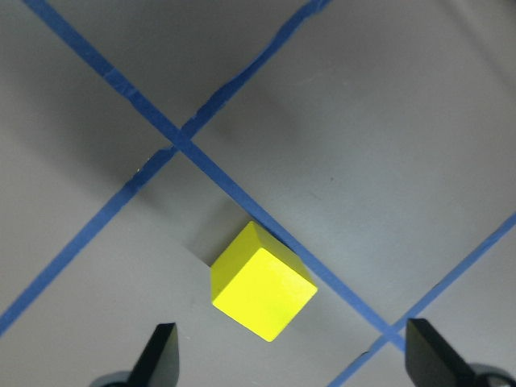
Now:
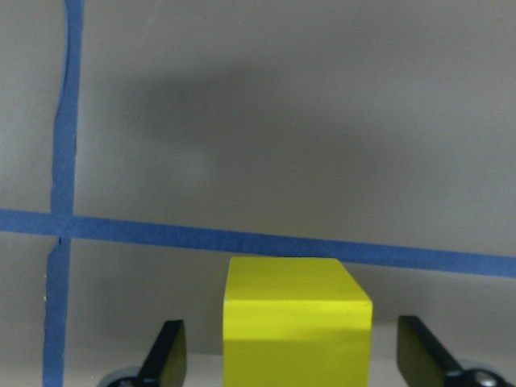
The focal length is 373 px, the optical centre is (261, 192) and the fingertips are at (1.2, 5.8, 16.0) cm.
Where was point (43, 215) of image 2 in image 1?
[175, 128]
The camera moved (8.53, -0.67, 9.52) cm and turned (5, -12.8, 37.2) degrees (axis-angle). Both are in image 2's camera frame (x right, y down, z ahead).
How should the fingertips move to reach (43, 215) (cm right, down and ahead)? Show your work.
Same point in image 1: (175, 128)
Lens distortion: small
Without the rotation = (175, 128) rotated by (-5, 12.8, -37.2) degrees = (244, 197)
Shift in x = 244 - 43 = 201 px
Pixels from centre = 244 - 261 = -17 px
Depth = (focal length * move right - pixels from centre * move ahead) / shift = (373 * 8.53 - (-17) * 9.52) / 201 = (3181.69 - (-161.84)) / 201 = 3343.53 / 201 = 16.6 cm
Right of the camera = (x - centre x) * depth / focal length = (43 - 261) * 16.6 / 373 = -9.7 cm
Down from the camera = (y - centre y) * depth / focal length = (215 - 192) * 16.6 / 373 = 1.0 cm
Offset = (right, down, depth) - fingertips = (-9.7, 1.0, 16.6) - (1.2, 5.8, 16.0) = (-10.9, -4.8, 0.6) cm
Between the fingers? no
